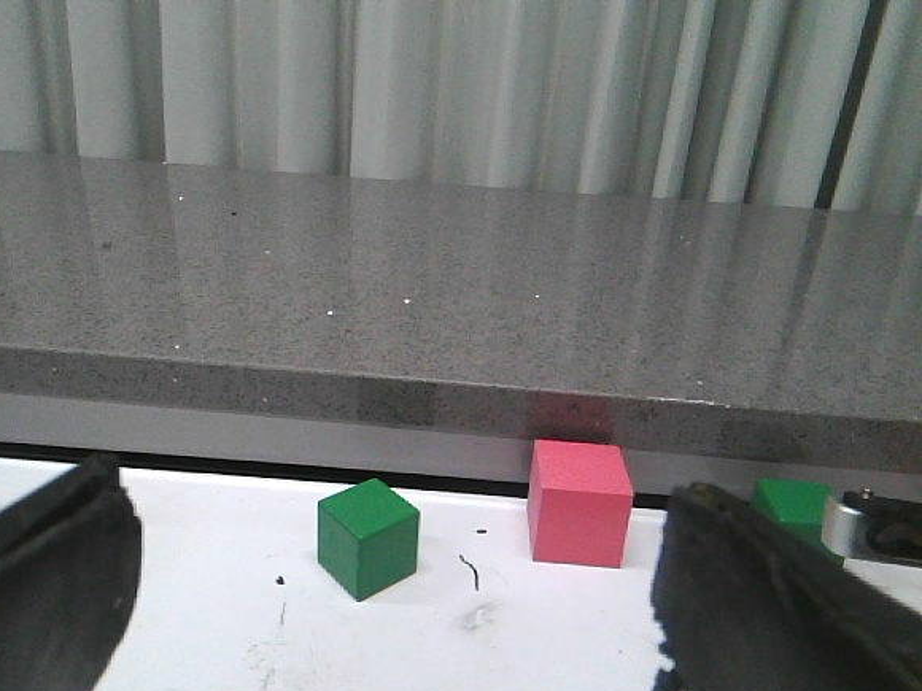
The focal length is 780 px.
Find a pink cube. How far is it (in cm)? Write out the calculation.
Pixel: (581, 485)
Endpoints: (575, 562), (585, 443)
Apparent size = √((585 - 575)² + (562 - 443)²) = 119 px
Physical size ≈ 8.1 cm
Depth = focal length × physical size / apparent size = 780 × 8.1 / 119 = 53.1 cm
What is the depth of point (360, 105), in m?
1.119
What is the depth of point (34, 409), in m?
0.596
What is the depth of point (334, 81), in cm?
112.3
